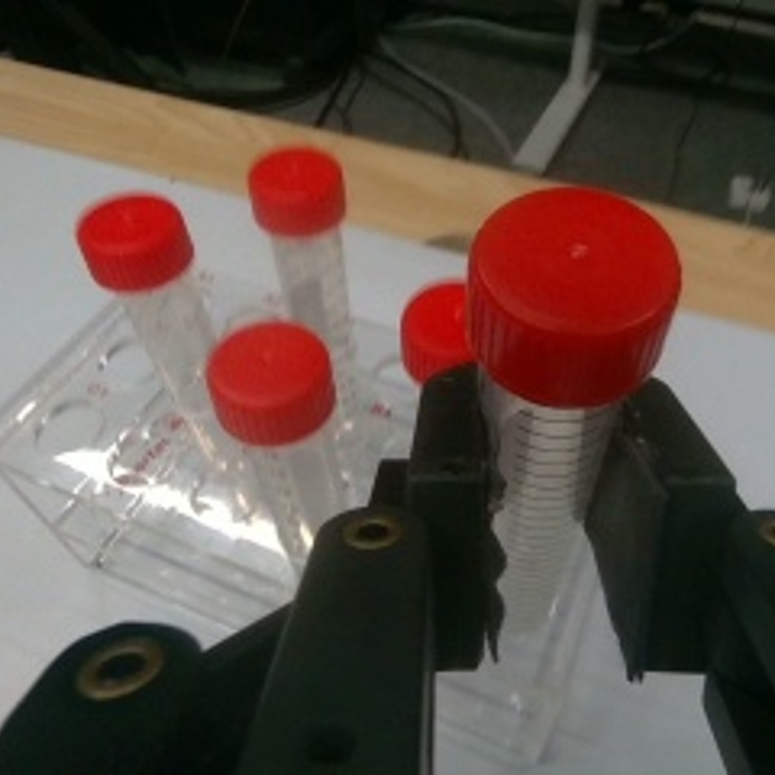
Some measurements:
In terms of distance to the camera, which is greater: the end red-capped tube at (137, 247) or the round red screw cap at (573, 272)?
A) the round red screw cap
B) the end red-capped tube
B) the end red-capped tube

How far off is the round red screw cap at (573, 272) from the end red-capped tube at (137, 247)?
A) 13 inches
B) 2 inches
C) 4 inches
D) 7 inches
C) 4 inches

